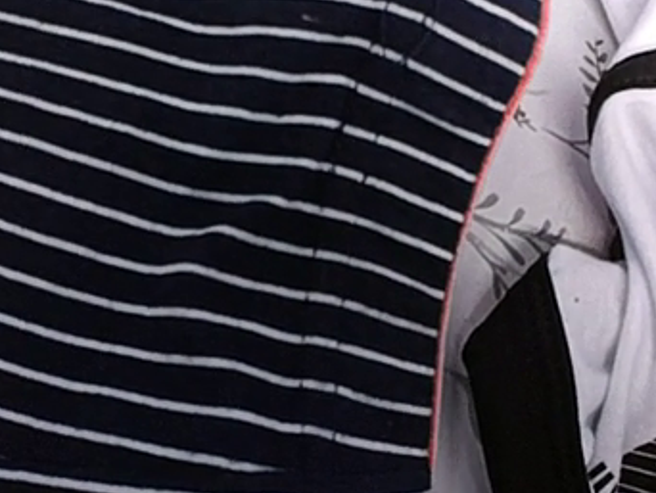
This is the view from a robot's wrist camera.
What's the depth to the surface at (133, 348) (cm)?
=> 9.2 cm.
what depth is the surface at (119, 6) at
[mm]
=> 100 mm.
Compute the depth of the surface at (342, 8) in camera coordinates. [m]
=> 0.108 m.
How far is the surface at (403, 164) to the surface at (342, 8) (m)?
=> 0.029 m.
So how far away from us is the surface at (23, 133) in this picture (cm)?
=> 9.1 cm.
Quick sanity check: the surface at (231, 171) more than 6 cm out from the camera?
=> Yes.
